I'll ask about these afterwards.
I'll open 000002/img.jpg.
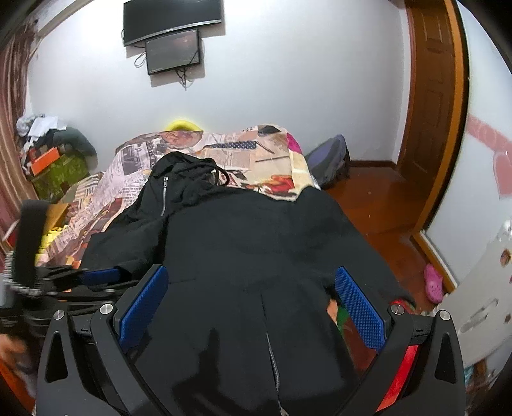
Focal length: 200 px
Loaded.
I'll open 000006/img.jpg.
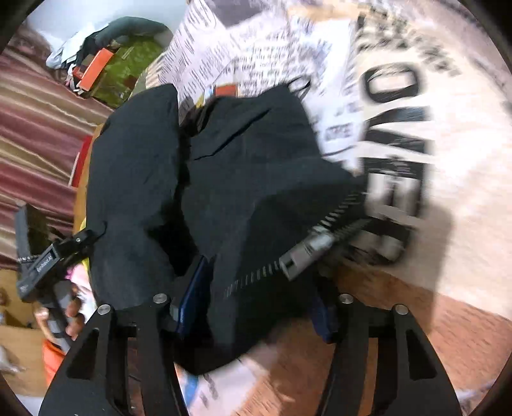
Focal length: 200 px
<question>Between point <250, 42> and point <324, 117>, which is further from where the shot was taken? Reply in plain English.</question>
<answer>Point <250, 42> is further away.</answer>
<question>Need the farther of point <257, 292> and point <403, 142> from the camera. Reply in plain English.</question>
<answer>Probably point <257, 292>.</answer>
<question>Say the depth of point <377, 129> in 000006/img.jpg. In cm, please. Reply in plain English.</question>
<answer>About 7 centimetres from the camera.</answer>
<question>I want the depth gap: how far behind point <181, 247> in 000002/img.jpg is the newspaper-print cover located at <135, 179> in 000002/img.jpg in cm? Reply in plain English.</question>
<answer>My estimate is 27 centimetres.</answer>
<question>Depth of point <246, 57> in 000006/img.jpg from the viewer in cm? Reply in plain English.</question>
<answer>It's about 16 centimetres away.</answer>
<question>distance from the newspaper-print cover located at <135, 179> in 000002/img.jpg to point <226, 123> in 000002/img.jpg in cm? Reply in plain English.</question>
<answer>That's roughly 102 centimetres.</answer>
